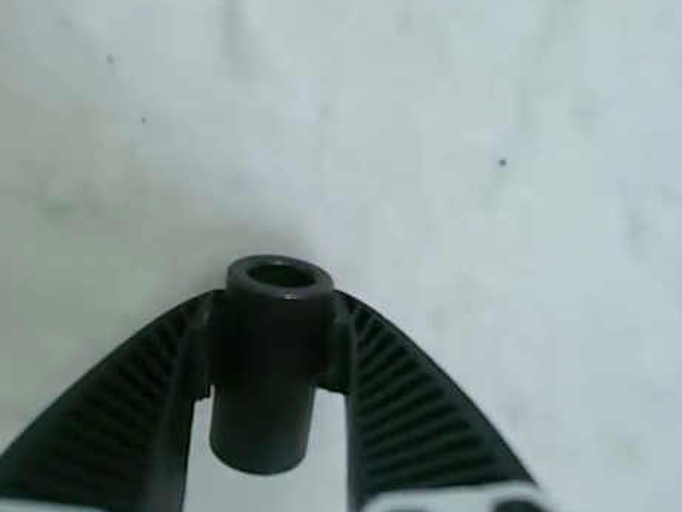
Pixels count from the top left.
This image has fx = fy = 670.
### Along the viewing direction, how far away is the black sleeve at pixel (272, 358), in m? Use a full sentence.
From the lens, the black sleeve at pixel (272, 358) is about 0.111 m away.

### How much does the black sleeve at pixel (272, 358) measure along its longest side, in m? Use a full sentence.
The estimated length of the black sleeve at pixel (272, 358) is 0.039 m.

### How much jaw opening does the black sleeve at pixel (272, 358) require, in m? Use a full sentence.
The real width of the black sleeve at pixel (272, 358) is roughly 0.021 m.

